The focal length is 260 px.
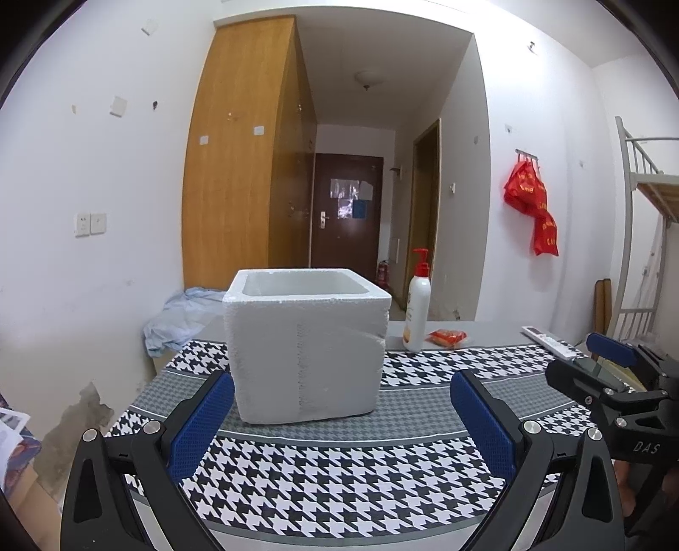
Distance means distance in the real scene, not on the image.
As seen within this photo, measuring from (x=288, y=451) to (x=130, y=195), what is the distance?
4.196 ft

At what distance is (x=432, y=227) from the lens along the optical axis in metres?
2.409

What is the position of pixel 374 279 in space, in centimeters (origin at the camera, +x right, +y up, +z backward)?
(52.3, 24.7, -406.9)

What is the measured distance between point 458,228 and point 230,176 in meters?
1.568

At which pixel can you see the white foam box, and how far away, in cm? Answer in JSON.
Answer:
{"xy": [305, 343], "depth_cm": 26.6}

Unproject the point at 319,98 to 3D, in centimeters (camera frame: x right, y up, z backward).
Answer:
(-27.6, 244.4, -257.8)

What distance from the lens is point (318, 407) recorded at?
0.295m

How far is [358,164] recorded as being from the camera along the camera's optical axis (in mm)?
3635

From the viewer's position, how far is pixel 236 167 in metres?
1.306

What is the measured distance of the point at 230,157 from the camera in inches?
50.63

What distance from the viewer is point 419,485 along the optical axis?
0.675ft

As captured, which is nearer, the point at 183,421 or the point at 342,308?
the point at 183,421

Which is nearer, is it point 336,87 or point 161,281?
point 161,281

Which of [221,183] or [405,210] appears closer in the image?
[221,183]

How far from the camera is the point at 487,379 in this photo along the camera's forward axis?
395 mm

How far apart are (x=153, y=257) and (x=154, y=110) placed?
2.660ft

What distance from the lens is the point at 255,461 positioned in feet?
0.751

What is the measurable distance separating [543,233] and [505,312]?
585mm
